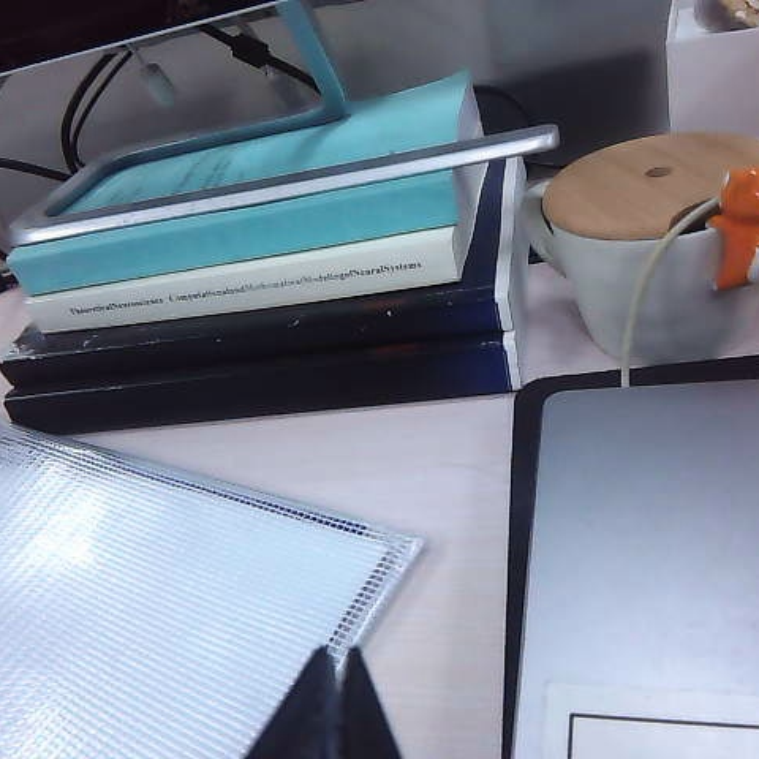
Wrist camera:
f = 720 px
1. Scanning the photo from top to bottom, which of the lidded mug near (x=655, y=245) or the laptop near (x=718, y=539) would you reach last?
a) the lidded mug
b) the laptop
b
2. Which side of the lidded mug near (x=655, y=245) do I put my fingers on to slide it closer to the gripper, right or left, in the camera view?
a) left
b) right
b
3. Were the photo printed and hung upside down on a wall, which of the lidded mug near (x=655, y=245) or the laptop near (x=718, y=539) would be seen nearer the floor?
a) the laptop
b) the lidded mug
b
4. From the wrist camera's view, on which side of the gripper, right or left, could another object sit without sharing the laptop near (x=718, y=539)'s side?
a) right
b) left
b
